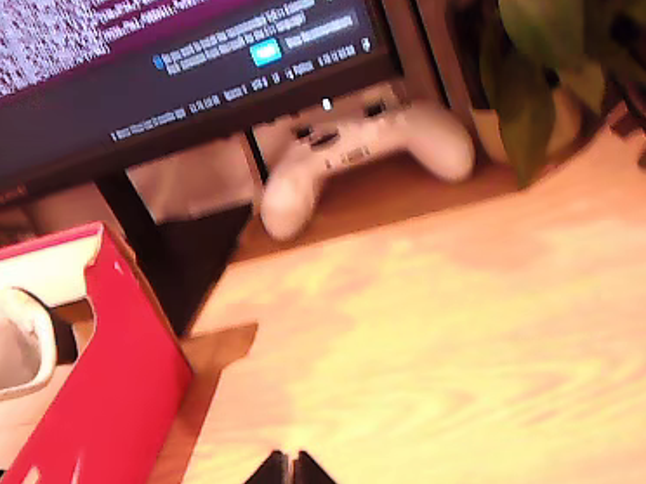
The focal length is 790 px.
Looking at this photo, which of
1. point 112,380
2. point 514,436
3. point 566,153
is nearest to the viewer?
point 514,436

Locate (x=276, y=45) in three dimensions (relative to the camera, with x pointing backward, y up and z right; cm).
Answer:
(-44.6, 10.8, -2.6)

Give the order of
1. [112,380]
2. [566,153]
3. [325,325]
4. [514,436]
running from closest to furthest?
[514,436] < [112,380] < [325,325] < [566,153]

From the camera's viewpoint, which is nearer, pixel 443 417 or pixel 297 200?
pixel 443 417

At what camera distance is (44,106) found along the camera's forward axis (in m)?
0.499

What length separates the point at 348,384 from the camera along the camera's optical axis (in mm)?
413

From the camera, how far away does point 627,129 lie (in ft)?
1.750

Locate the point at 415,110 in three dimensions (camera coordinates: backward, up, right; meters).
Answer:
(-0.577, 0.094, 0.066)

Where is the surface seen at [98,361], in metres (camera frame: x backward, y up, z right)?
(-0.388, -0.060, -0.113)

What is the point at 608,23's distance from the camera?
1.389 ft

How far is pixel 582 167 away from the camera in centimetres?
51.4

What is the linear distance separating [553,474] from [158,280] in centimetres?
37.8

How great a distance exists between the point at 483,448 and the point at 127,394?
0.187 meters

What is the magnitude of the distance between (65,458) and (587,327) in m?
0.252

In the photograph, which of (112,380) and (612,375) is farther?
(112,380)

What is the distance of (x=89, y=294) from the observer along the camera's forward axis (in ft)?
1.268

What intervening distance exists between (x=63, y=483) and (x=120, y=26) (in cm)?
26.2

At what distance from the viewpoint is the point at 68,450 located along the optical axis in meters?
0.356

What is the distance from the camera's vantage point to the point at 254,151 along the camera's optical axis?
65.6 cm

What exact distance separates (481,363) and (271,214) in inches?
9.74

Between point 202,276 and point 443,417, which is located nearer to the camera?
point 443,417

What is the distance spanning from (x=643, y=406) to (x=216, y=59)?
0.947 feet

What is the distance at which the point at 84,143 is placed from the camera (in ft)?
1.653
